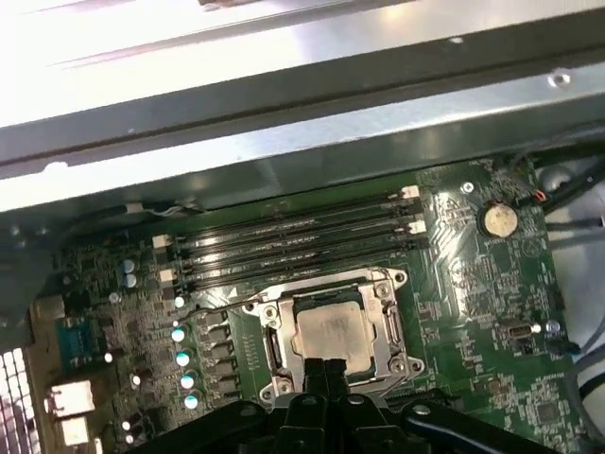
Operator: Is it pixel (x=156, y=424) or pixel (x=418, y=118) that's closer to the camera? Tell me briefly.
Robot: pixel (x=418, y=118)
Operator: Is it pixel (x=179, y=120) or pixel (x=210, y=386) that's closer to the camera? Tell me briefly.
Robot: pixel (x=179, y=120)
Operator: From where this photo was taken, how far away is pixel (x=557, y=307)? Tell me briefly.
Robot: Looks like 22.5 centimetres.
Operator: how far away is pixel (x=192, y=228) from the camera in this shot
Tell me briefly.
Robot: About 23.2 centimetres.
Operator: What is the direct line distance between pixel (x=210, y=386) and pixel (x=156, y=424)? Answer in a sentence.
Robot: I get 4.1 centimetres.
